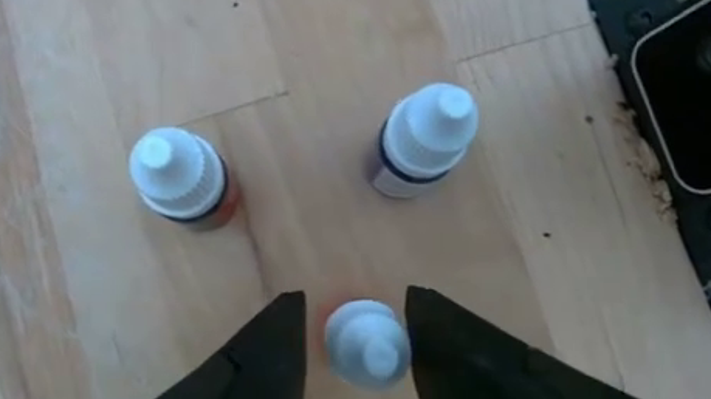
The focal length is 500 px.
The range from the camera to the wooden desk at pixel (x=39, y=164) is 0.126 m.
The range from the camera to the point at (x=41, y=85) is 0.129 m.
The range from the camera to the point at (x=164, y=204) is 0.096 m.
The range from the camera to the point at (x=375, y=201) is 0.136 m.
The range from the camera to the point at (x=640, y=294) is 0.141 m.
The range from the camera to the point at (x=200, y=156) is 0.092 m.
